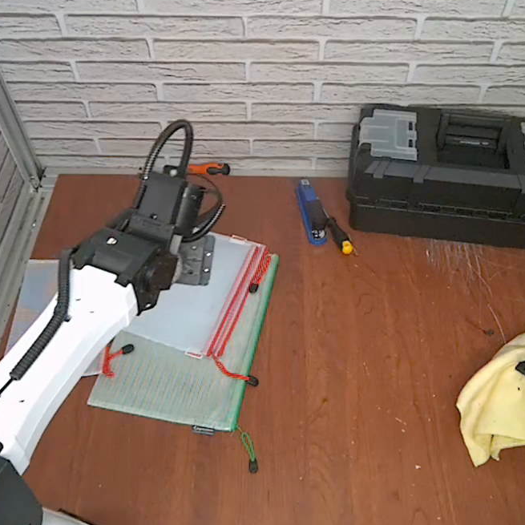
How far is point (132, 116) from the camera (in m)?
1.165
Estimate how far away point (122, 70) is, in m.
1.080
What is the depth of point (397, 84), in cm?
110.6
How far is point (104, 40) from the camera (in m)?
1.032
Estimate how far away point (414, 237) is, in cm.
112.1
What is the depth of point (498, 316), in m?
1.022
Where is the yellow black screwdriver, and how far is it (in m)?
(345, 244), 1.087 m
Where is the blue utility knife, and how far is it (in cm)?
(317, 220), 108.6 cm
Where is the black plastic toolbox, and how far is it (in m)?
(420, 174), 1.000 m
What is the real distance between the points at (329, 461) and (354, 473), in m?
0.039
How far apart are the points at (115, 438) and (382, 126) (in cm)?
69.7
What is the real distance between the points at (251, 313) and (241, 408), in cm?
17.1
